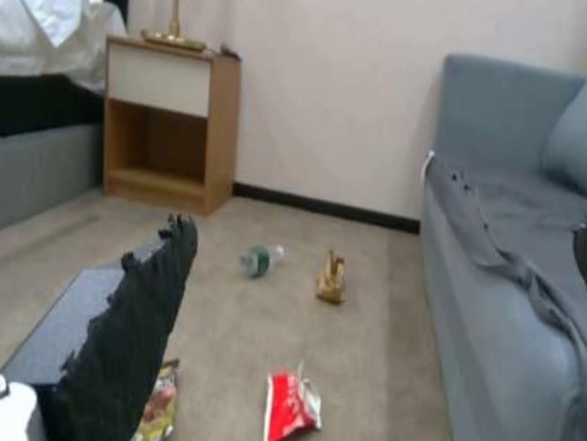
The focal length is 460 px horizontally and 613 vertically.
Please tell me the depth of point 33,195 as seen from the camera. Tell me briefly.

Close to 148 cm.

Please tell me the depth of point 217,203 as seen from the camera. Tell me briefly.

Close to 184 cm.

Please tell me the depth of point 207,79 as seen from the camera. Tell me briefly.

Close to 165 cm.

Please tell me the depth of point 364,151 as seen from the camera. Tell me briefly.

Close to 192 cm.

